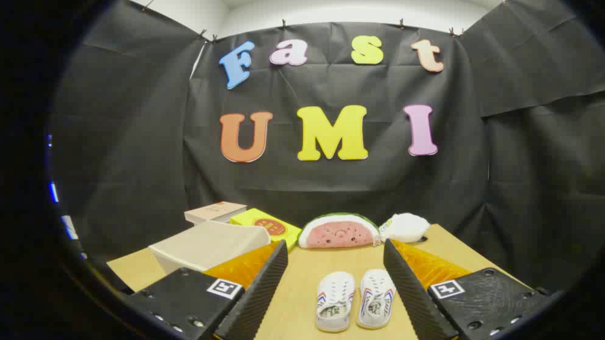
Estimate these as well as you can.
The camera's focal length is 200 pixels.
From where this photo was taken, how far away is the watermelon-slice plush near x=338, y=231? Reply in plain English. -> Close to 0.623 metres.
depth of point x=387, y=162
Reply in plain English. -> 0.872 metres.
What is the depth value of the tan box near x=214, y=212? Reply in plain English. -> Depth: 0.745 metres.
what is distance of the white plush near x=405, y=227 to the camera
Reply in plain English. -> The depth is 0.575 metres.
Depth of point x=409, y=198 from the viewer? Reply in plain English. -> 0.870 metres, roughly.
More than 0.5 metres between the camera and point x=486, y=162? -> Yes.
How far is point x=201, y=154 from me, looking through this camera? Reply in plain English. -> Depth: 1.054 metres.
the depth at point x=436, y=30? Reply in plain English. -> It's 0.717 metres away.
